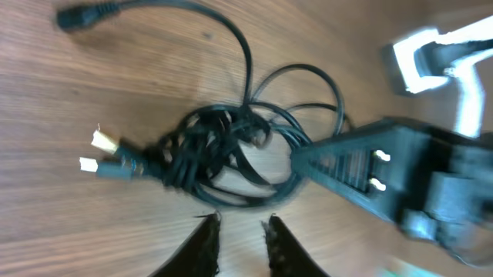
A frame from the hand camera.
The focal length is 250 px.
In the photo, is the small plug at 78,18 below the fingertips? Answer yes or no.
no
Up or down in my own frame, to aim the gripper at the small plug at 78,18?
up
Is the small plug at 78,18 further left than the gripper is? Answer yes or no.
yes
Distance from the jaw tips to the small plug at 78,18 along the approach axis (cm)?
13.6 centimeters
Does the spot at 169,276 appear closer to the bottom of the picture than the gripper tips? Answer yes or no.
yes
